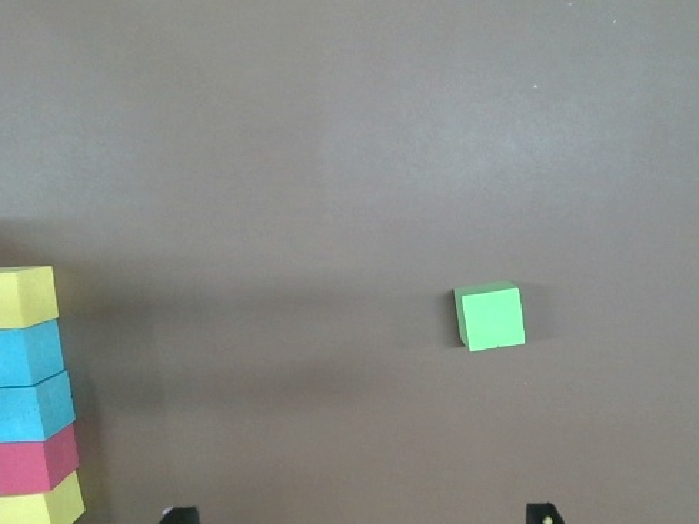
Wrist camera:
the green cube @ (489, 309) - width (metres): 0.065
